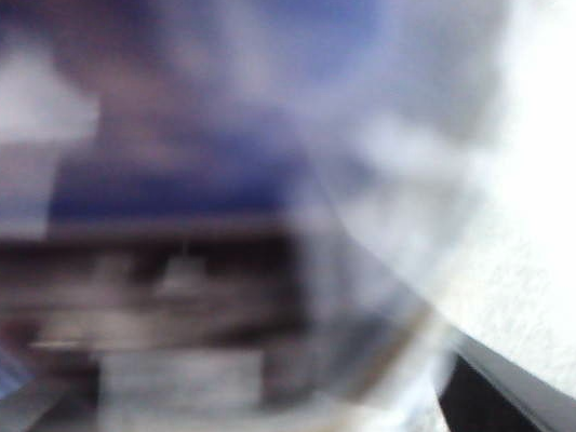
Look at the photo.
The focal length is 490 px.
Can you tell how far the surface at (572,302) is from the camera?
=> 18.9 cm
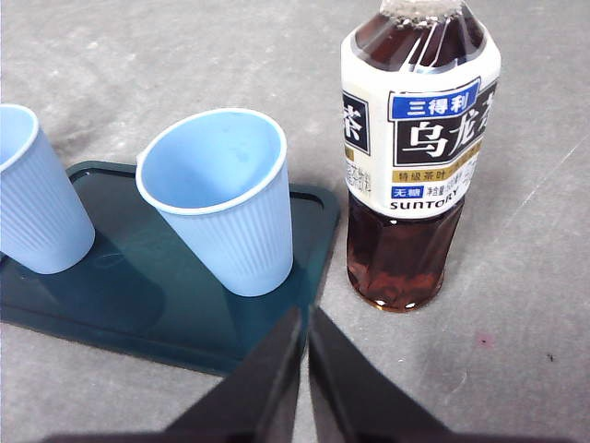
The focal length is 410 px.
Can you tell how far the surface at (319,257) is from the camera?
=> 30.6 cm
